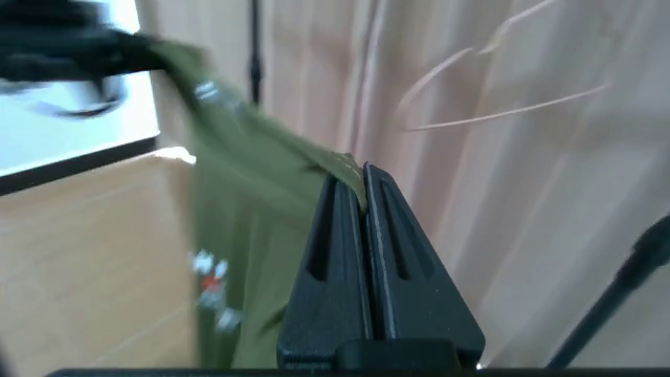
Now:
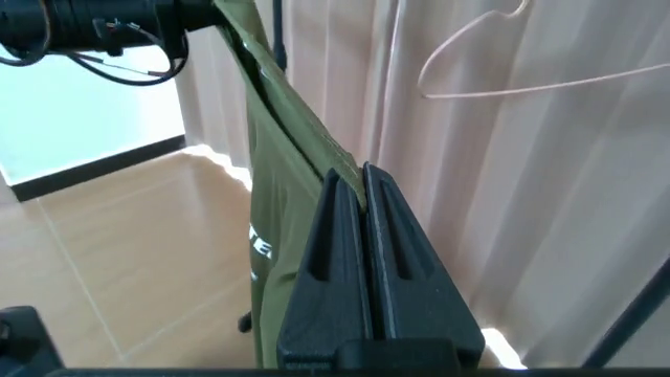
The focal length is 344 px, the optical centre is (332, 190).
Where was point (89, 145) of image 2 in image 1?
[54, 144]
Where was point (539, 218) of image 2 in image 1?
[505, 230]
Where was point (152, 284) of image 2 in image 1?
[118, 292]
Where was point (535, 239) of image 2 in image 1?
[501, 250]
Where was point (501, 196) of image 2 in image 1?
[471, 208]
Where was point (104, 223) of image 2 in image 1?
[68, 227]
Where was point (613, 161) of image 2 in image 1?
[573, 179]
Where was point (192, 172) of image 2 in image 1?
[165, 175]
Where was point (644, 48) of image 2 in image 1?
[599, 76]
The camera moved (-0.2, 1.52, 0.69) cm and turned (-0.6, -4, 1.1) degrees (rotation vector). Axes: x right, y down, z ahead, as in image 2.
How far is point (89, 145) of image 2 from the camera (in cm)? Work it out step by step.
In image 1: (54, 144)
Lens distortion: small
With the camera's turn undone = (54, 144) rotated by (0.6, 4, -1.1) degrees = (91, 148)
Disparity in y = 148 - 145 = 3 px, too small to triangulate
Estimated depth: about 168.4 cm
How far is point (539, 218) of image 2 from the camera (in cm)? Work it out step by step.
In image 1: (505, 230)
Lens distortion: small
With the camera's turn undone = (505, 230) rotated by (0.6, 4, -1.1) degrees = (537, 224)
Disparity in y = 224 - 218 = 6 px, too small to triangulate
Estimated depth: about 78.9 cm
